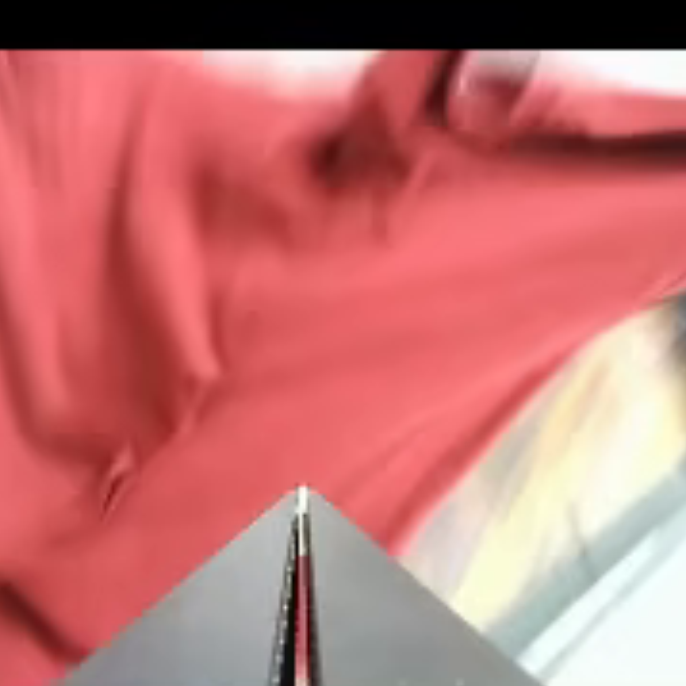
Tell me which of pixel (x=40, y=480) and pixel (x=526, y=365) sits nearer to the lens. pixel (x=40, y=480)
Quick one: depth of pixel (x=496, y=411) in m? 0.770 meters
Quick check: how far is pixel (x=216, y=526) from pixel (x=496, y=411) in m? 0.294 meters
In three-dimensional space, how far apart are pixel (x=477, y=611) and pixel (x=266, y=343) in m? 0.272 meters
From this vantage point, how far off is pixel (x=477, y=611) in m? 0.705 meters
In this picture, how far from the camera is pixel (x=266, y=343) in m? 0.620 meters
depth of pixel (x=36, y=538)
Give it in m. 0.496 meters
